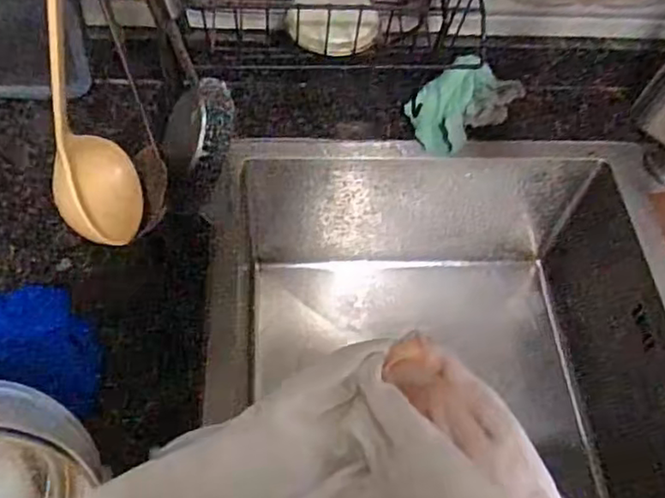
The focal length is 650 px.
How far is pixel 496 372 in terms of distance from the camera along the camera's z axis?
2.538 ft

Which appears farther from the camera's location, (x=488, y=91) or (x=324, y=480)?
(x=488, y=91)

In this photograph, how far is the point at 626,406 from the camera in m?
0.65

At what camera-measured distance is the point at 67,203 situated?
403mm

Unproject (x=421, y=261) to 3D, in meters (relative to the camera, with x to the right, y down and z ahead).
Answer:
(0.113, 0.016, 0.821)

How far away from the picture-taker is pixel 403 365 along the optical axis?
30.3cm

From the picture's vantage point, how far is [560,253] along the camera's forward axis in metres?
0.78

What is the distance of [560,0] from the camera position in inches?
26.06

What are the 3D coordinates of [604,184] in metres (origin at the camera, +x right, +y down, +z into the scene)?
(0.290, -0.069, 0.687)

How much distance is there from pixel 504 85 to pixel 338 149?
0.18 metres

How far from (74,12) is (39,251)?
0.776ft

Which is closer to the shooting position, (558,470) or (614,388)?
(614,388)

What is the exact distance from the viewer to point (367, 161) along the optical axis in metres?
0.68

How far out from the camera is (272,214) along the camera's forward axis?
73.3 centimetres

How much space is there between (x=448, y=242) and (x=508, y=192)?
4.38 inches

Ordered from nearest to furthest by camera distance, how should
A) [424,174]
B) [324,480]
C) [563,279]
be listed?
[324,480], [424,174], [563,279]

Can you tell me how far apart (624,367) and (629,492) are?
0.403 ft

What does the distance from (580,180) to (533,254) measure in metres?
0.14

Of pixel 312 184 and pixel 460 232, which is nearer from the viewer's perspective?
pixel 312 184

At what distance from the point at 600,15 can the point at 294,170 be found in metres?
0.36

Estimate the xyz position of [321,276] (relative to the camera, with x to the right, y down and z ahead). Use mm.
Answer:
(-13, 35, 813)

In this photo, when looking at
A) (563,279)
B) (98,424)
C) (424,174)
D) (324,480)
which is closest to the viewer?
(324,480)

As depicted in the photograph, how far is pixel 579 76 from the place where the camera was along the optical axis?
715mm
